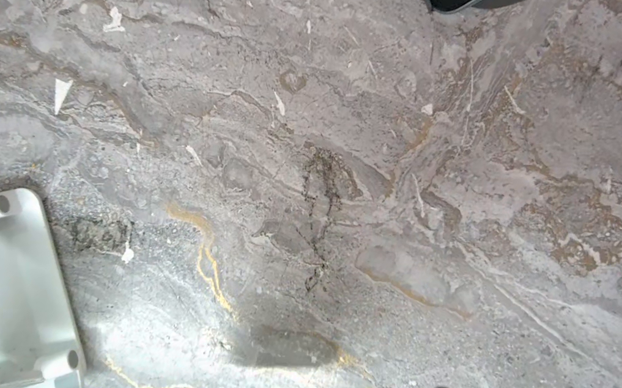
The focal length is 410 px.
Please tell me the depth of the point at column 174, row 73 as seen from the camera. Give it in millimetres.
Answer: Around 219 millimetres.
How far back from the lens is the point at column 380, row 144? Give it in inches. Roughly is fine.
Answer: The depth is 9 inches.
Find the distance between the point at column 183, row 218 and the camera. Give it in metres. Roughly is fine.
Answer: Roughly 0.22 metres.
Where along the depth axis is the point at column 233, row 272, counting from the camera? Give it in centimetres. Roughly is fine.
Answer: About 23 centimetres from the camera.
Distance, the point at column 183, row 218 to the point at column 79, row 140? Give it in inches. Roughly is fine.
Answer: About 3 inches, straight-line.
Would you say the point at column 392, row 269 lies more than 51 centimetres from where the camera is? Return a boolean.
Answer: false
